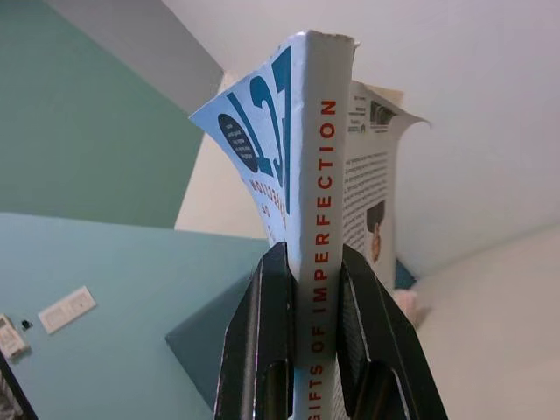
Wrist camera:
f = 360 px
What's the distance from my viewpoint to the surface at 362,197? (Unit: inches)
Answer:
Maybe 6.0 in.
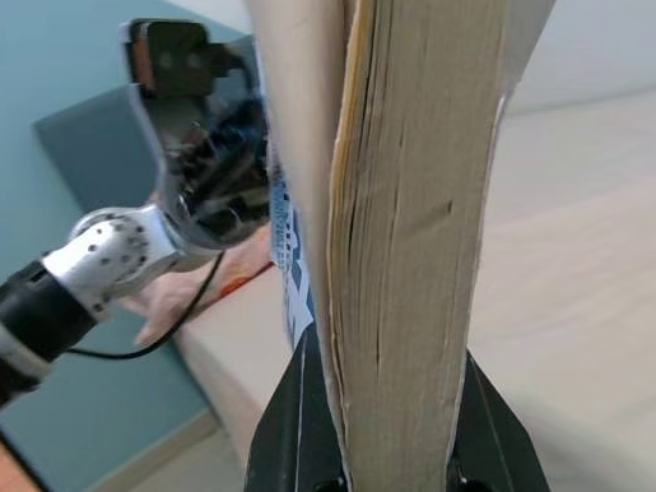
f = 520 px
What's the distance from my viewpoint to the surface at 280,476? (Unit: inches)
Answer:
Maybe 2.4 in.
